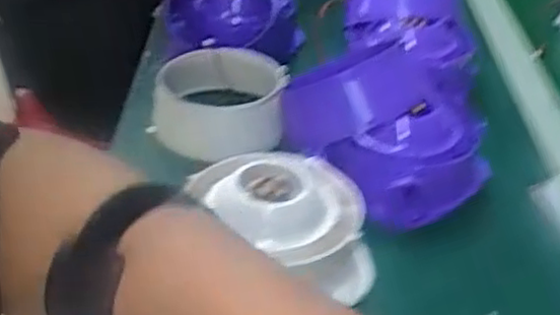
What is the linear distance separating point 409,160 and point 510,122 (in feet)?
0.399

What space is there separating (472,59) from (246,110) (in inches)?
10.18

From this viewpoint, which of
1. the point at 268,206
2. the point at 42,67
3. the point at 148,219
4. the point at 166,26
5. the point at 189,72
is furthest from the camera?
the point at 42,67

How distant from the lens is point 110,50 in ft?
4.456

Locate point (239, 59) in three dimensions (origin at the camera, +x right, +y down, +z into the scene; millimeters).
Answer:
(-40, -96, 717)

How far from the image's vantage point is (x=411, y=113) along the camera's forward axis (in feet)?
1.965

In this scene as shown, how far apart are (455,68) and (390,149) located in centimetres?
19.7

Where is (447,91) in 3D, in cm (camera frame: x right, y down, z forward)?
(17.1, -6.6, 75.2)

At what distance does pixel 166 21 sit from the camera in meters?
0.859

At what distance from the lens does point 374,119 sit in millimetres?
595

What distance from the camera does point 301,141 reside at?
24.84 inches

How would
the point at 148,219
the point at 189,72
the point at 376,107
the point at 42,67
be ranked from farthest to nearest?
the point at 42,67
the point at 189,72
the point at 376,107
the point at 148,219

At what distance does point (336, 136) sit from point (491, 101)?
0.180 metres

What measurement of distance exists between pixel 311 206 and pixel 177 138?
0.788ft

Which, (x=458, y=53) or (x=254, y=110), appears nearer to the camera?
(x=254, y=110)

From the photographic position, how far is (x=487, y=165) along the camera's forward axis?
24.43 inches

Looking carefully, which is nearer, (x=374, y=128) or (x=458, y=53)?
(x=374, y=128)

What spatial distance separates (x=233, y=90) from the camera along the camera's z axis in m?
0.751

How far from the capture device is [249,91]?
0.749m

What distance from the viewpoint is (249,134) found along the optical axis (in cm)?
66.0

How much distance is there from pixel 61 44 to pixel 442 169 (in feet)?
3.188

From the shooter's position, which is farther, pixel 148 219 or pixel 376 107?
pixel 376 107

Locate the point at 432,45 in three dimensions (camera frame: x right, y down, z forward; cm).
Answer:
(15.5, -11.3, 74.9)
